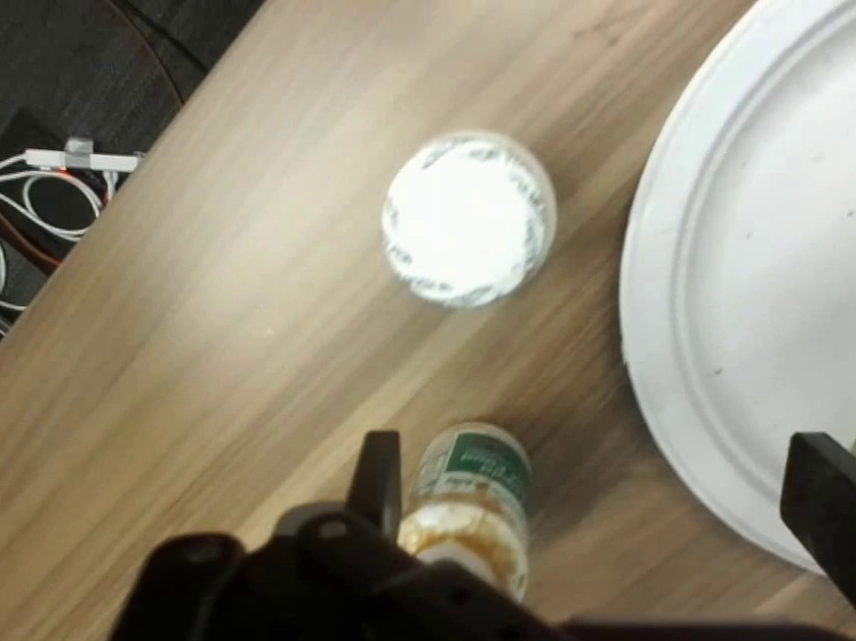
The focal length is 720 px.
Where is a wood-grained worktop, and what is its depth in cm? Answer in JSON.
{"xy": [219, 343], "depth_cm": 27.2}
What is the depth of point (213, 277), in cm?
26.6
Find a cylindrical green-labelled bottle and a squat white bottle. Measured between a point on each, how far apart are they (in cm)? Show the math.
Cylindrical green-labelled bottle: pixel (482, 466), depth: about 22.5 cm
Squat white bottle: pixel (469, 217), depth: about 16.9 cm
Offset across the image: about 6.7 cm
Depth offset = 22.5 - 16.9 = 5.6 cm
Straight-line distance = sqrt(offset across the image^2 + depth offset^2) = sqrt(6.7^2 + 5.6^2) = 8.7 cm
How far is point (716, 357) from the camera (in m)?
0.25
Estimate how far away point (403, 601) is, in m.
0.09
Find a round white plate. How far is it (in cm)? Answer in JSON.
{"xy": [661, 293], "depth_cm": 23.1}
